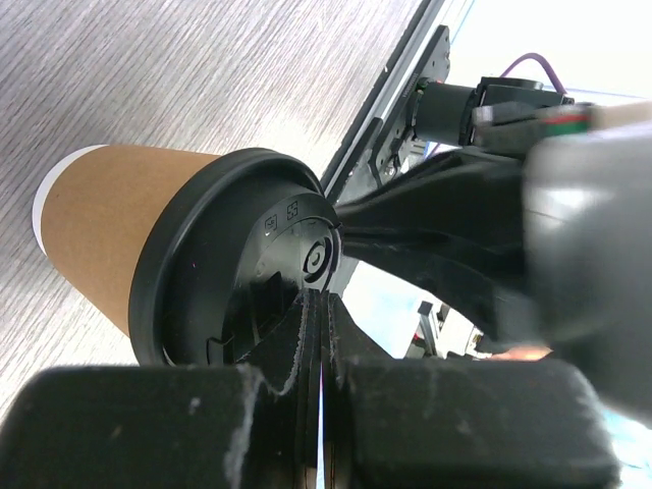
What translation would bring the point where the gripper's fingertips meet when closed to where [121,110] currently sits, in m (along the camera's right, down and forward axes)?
(-0.086, -0.078, 0.024)

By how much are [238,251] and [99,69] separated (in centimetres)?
11.5

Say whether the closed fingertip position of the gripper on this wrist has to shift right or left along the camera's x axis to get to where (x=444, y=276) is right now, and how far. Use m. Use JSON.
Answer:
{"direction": "right", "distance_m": 0.044}

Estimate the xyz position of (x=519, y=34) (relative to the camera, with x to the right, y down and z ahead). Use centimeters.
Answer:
(31.9, -35.3, 65.8)

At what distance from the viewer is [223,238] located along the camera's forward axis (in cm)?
10.5

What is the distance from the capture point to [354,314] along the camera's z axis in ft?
1.64

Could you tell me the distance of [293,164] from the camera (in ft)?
0.43

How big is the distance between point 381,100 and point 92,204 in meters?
0.32

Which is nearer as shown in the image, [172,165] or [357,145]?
[172,165]

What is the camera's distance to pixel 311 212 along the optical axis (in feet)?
0.43

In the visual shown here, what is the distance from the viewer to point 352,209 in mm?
171

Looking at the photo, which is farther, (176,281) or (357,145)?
(357,145)

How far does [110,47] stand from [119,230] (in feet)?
0.31

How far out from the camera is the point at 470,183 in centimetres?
11.7

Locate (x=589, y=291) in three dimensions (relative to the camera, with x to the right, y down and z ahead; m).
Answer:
(0.067, 0.012, 0.101)

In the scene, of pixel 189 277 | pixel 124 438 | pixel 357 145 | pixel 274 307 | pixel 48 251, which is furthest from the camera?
pixel 357 145

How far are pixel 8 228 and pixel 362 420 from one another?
17.2 cm

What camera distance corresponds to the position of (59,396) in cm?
3.2

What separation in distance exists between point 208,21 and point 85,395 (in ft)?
0.68

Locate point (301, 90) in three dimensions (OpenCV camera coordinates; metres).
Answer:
(-0.018, -0.109, 0.277)

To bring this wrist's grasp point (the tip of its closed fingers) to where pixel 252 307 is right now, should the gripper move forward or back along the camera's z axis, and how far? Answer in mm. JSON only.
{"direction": "back", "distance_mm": 36}

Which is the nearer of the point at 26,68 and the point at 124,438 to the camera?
the point at 124,438

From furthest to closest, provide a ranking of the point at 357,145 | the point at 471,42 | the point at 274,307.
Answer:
the point at 471,42, the point at 357,145, the point at 274,307

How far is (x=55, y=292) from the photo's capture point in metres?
0.17

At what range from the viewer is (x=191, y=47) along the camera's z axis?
0.19 metres

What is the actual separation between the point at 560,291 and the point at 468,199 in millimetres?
36

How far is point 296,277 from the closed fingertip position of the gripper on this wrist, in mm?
18
